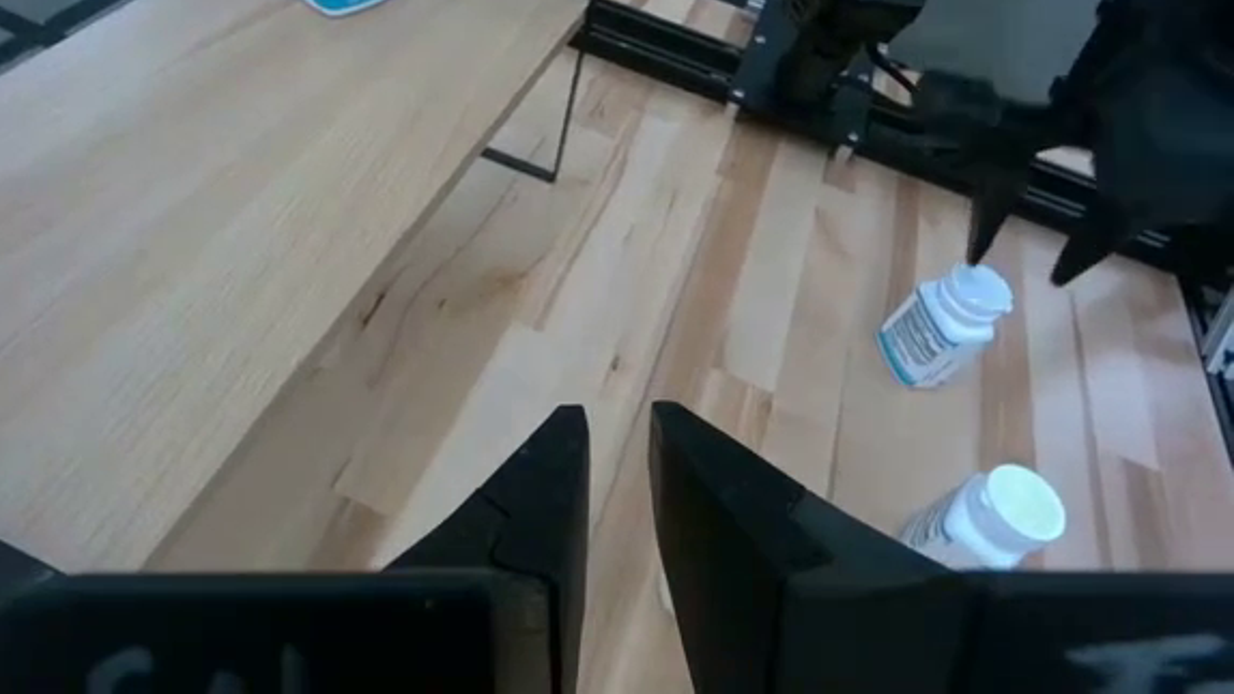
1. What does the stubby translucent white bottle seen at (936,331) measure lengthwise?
9.0 centimeters, roughly.
